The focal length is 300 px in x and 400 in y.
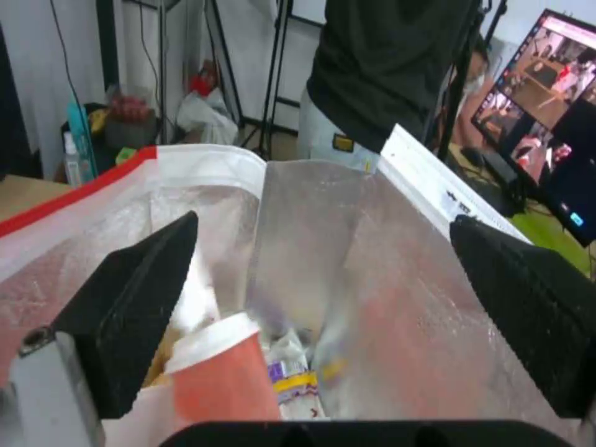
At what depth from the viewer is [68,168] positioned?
2.612ft

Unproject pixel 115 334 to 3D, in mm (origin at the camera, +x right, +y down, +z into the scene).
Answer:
(-41, 19, 68)

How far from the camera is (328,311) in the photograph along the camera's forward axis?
395mm

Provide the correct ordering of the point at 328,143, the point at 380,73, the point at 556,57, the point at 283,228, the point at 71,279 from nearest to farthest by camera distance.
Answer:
the point at 71,279, the point at 283,228, the point at 380,73, the point at 328,143, the point at 556,57

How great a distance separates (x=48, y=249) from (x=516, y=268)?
229mm

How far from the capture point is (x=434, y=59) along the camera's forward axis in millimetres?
691

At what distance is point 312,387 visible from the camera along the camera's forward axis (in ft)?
1.32

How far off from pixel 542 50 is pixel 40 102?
1.59 metres

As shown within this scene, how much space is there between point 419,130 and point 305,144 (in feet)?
1.00

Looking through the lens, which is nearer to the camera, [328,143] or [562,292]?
[562,292]

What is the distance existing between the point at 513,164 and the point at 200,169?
119.8 cm

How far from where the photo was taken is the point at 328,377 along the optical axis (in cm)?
40.0

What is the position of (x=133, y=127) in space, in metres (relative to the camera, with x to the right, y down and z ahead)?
(-0.526, -0.227, 0.971)

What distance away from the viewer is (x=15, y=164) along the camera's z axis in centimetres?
61.2

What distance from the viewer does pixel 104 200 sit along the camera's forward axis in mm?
204

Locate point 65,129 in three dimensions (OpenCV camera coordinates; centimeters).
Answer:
(-65.9, -19.7, 85.8)

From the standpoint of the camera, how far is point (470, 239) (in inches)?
4.13

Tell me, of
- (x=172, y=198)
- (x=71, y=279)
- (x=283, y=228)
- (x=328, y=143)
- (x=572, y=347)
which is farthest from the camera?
(x=328, y=143)

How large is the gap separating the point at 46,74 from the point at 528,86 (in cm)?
153.9

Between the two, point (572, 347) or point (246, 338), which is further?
point (246, 338)

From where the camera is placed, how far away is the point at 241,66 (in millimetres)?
2584

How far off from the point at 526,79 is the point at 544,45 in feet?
0.31

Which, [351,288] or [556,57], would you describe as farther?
[556,57]
